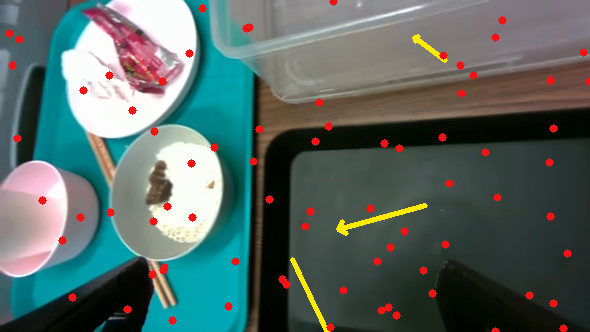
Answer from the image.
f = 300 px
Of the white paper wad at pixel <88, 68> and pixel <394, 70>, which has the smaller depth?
pixel <394, 70>

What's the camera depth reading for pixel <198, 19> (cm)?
~34.9 cm

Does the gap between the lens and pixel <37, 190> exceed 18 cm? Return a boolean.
true

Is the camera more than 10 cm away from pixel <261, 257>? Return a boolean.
true

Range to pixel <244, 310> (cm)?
~25.8 cm

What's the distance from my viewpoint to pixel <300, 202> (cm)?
~27.1 cm

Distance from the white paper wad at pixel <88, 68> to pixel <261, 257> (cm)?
~28.9 cm

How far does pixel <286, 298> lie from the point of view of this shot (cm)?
~25.9 cm

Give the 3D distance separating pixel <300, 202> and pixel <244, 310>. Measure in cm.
~10.5 cm

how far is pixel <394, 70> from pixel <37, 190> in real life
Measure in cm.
~40.3 cm

